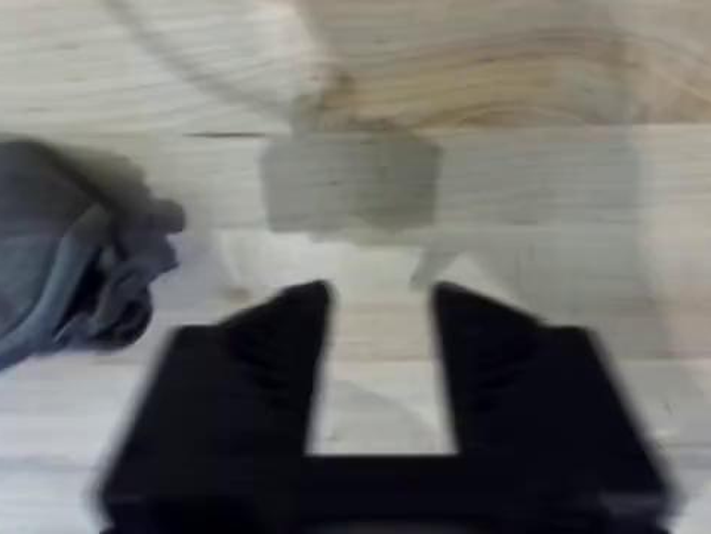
how far away is point (27, 257) from point (371, 39)
Measure in mm. Format: JSON
Answer: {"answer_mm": 135}
How far are point (139, 58) and point (157, 135) from each other, in mm? Format: JSON
Answer: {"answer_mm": 30}
Tell me if point (30, 202) is beyond 300 mm from the camera. Format: JSON
Answer: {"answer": false}
the depth at point (27, 257), in mm? Format: JSON
Answer: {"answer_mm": 184}
